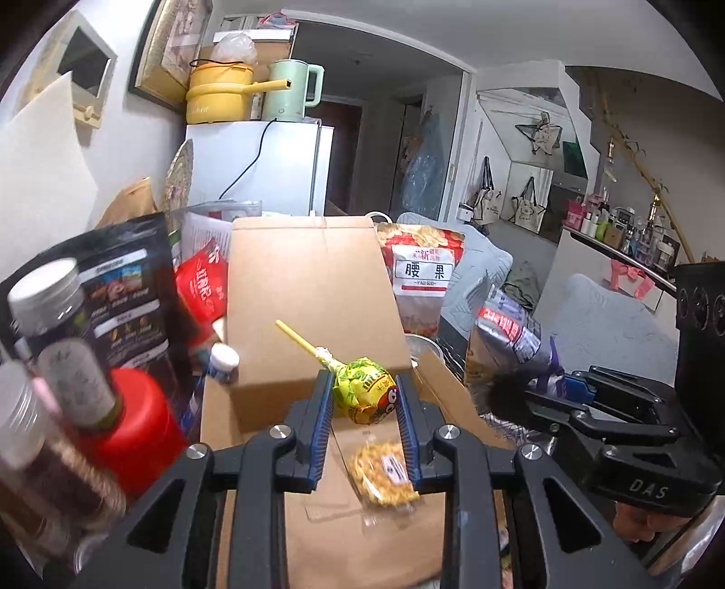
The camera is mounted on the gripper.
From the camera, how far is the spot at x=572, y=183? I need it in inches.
72.5 inches.
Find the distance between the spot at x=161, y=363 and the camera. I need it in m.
0.248 meters.
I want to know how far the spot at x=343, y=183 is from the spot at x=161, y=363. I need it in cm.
376.4 centimeters.
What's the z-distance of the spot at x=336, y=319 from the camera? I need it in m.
0.357 meters.
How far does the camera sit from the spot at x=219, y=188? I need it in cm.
77.6 centimeters.
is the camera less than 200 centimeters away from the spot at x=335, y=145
No.
